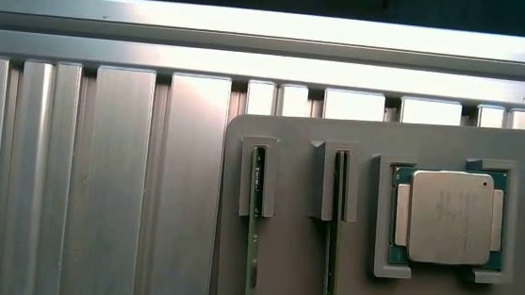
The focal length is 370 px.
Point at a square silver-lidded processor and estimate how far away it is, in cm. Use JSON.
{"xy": [451, 202], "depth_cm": 16.9}
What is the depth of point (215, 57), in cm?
19.3
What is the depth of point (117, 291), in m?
0.194
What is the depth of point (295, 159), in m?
0.185
